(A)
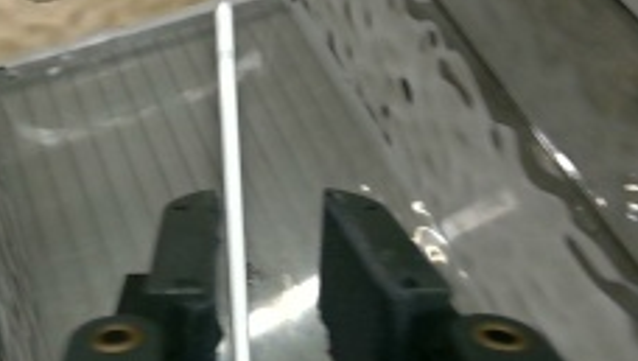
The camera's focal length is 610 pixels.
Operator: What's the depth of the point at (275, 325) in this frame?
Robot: It's roughly 212 millimeters from the lens.
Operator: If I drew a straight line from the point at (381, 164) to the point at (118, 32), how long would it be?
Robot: Around 130 millimeters, point to point.
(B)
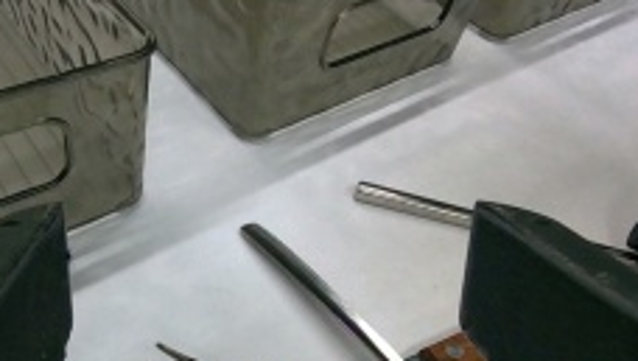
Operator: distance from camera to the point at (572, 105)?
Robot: 356 millimeters.
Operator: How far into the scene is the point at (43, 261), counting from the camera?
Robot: I'd say 81 millimeters.
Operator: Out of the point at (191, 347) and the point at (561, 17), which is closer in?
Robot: I'd say the point at (191, 347).
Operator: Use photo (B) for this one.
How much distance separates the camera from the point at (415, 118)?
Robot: I'd estimate 319 millimeters.
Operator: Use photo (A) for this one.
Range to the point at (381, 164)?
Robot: Around 252 millimeters.
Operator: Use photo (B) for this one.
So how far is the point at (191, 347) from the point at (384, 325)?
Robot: roughly 72 millimeters
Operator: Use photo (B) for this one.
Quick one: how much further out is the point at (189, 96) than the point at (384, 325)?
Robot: Roughly 64 millimeters farther from the camera.
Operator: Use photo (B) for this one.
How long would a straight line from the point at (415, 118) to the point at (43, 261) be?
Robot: approx 257 millimeters
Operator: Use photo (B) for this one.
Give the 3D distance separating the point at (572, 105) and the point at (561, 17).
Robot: It comes to 93 millimeters.
